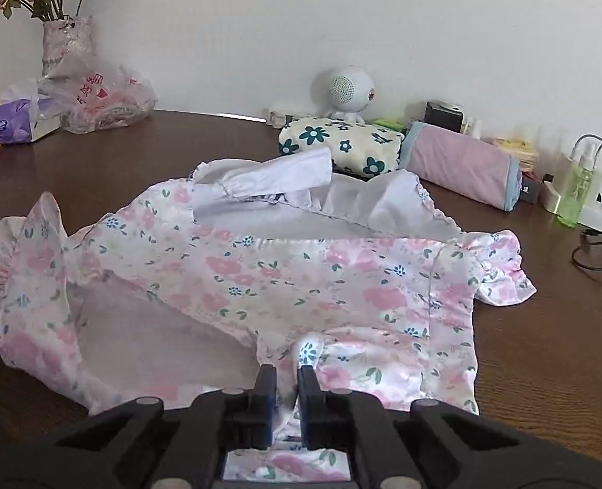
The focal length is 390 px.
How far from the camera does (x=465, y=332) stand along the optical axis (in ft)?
0.804

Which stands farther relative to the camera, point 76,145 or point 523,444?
point 76,145

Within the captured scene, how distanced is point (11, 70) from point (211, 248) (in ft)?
4.050

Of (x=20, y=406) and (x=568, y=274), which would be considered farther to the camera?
(x=568, y=274)

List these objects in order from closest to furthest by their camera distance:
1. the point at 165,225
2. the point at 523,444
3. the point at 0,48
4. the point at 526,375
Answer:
the point at 523,444, the point at 526,375, the point at 165,225, the point at 0,48

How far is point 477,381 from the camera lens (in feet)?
0.722

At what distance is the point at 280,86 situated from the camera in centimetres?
70.5

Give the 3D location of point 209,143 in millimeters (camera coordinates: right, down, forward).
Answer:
(-139, -157, 581)

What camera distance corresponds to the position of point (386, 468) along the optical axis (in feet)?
0.193

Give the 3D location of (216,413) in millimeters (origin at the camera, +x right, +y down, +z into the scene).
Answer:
(-19, 38, 81)

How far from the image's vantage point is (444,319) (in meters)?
0.255

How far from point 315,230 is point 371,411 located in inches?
10.92

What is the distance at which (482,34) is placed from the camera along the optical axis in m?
0.532

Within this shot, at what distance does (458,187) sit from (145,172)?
41.0cm

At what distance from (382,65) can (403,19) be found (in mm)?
94

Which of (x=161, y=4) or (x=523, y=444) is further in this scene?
(x=161, y=4)

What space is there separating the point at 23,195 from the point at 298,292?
0.368 m

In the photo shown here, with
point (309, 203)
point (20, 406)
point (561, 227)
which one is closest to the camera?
point (20, 406)

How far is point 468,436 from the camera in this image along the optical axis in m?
0.071

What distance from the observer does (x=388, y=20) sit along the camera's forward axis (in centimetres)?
57.9

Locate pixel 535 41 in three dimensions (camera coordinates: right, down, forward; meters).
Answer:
(0.385, -0.342, 0.499)

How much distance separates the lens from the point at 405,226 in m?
0.375
